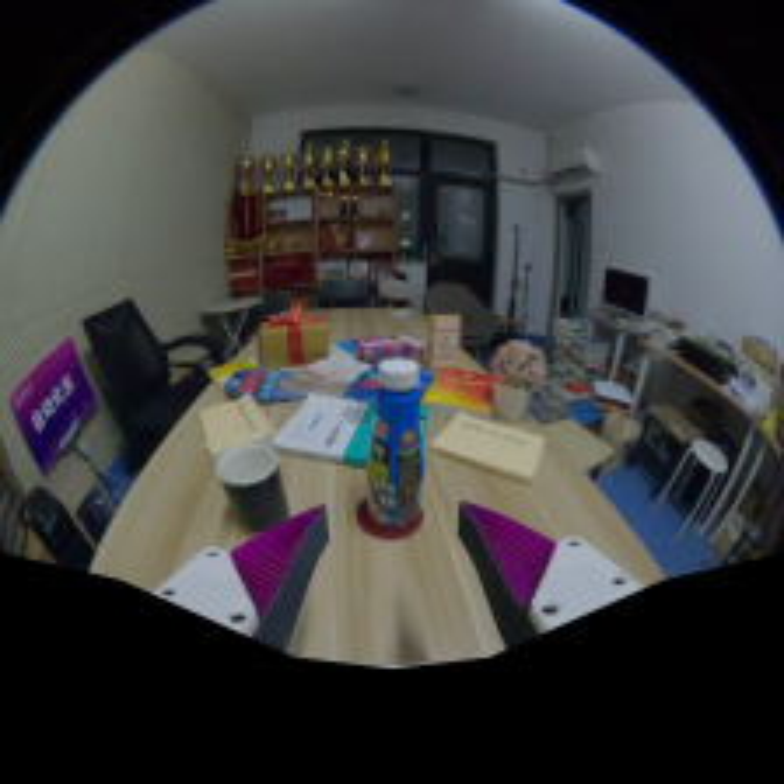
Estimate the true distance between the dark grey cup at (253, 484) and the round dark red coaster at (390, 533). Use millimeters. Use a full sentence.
The dark grey cup and the round dark red coaster are 178 mm apart.
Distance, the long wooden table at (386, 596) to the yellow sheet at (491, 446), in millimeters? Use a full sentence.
The distance of the long wooden table from the yellow sheet is about 319 mm.
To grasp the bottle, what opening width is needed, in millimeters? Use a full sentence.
The real width of the bottle is roughly 51 mm.
